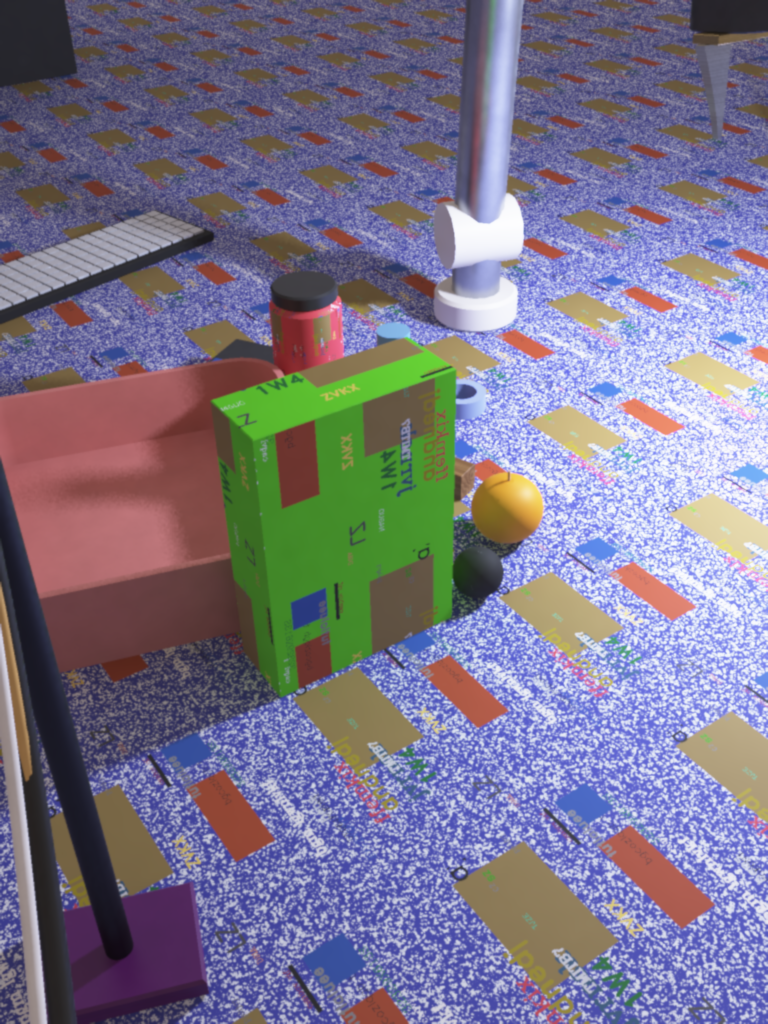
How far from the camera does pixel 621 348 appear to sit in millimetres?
1253

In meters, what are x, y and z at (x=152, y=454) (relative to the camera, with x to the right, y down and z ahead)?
(-0.230, -0.057, 1.090)

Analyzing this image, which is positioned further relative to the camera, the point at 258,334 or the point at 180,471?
the point at 258,334

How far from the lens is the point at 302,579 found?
77.3 centimetres

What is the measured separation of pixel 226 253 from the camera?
1.496 metres

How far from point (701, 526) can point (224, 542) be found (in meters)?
0.425

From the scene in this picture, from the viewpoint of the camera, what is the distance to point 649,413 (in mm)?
1138

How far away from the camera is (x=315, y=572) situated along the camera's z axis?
0.777 meters

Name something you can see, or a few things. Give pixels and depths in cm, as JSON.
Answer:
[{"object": "keyboard", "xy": [93, 261], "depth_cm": 144.1}]

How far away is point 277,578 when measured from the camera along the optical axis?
29.87 inches

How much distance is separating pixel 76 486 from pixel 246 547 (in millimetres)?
345

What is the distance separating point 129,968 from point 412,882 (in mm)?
177

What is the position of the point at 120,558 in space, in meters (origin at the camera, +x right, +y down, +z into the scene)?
(-0.230, 0.041, 0.958)

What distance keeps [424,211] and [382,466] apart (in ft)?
3.074

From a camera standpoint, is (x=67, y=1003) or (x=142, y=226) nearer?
(x=67, y=1003)

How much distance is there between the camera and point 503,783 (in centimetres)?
75.4

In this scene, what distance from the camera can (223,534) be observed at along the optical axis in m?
0.982

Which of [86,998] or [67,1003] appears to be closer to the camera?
[67,1003]
